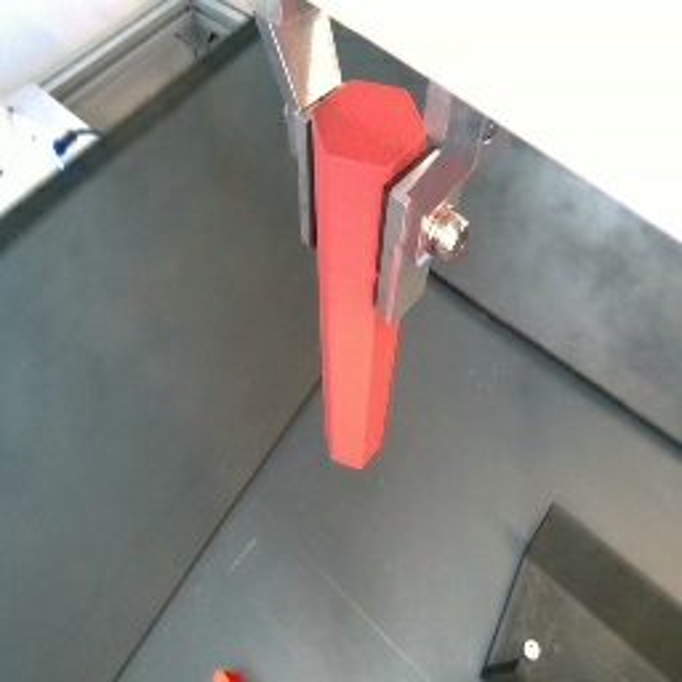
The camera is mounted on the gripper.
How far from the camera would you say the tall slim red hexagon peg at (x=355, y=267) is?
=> Around 0.149 metres.
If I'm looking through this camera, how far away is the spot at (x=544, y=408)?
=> Around 0.384 metres.
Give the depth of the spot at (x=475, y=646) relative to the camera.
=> Around 0.305 metres.
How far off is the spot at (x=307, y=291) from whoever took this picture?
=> Around 0.379 metres.
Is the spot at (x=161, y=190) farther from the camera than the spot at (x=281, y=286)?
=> No.
